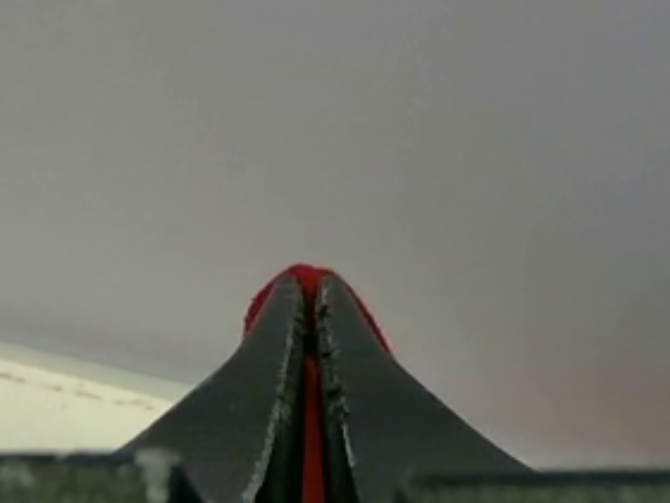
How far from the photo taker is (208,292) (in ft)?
2.391

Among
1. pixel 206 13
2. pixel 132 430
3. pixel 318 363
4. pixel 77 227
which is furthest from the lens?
pixel 132 430

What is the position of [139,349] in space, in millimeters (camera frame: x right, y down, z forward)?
(-163, 80, 792)

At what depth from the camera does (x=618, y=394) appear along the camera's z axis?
2.446 feet

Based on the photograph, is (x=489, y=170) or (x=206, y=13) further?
(x=489, y=170)

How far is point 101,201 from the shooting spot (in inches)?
26.56

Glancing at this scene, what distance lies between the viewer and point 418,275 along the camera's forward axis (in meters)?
0.682

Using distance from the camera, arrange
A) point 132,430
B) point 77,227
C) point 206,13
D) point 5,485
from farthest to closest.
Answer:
point 132,430 > point 77,227 > point 206,13 > point 5,485

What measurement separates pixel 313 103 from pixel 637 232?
0.760 ft

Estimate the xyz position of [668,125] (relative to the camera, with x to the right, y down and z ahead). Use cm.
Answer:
(20.0, -7.6, 56.0)

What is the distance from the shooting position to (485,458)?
8.5 centimetres

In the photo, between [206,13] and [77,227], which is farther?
[77,227]

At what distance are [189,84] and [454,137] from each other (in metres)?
0.171

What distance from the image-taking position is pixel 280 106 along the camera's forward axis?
1.935 ft

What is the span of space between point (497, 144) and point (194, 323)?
0.300 meters

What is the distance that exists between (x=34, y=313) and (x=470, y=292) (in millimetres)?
360

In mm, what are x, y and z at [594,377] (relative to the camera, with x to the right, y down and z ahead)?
(199, 96, 735)

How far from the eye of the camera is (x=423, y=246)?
2.170 feet

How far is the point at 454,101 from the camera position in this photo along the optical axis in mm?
569

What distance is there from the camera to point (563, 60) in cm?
53.8

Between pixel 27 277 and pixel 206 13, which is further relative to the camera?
pixel 27 277

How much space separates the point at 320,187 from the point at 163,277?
164mm

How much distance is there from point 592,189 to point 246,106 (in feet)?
0.748
